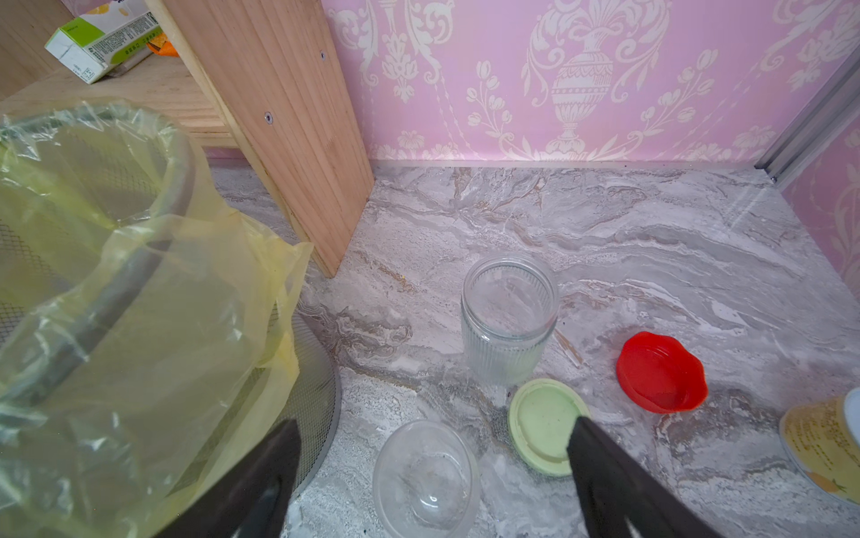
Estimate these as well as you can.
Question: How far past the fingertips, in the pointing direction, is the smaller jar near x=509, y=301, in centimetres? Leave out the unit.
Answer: 14.2

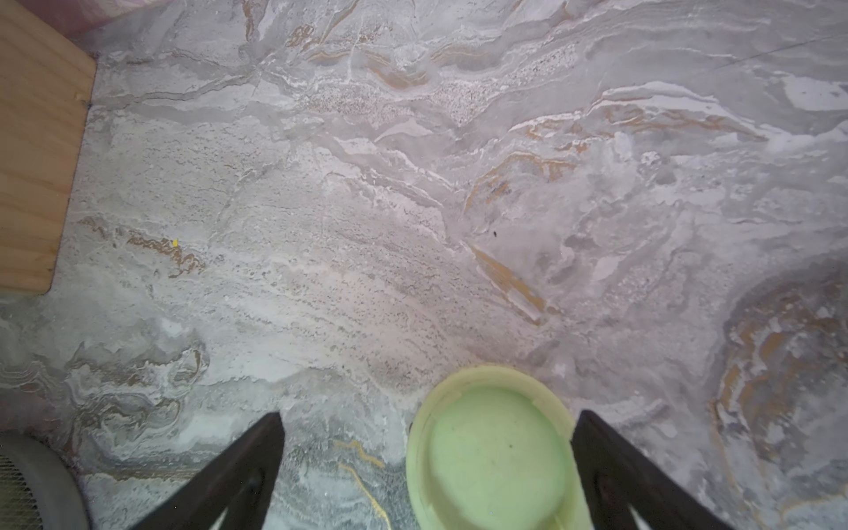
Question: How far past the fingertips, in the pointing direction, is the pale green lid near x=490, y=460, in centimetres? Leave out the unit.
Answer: 2.2

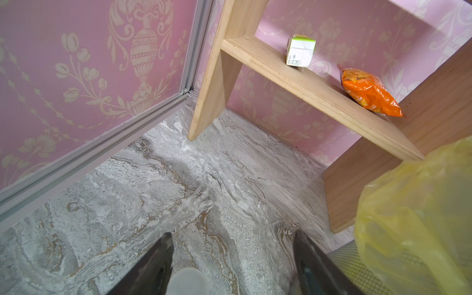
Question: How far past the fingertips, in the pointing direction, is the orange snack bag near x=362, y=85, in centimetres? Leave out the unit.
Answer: 27.4

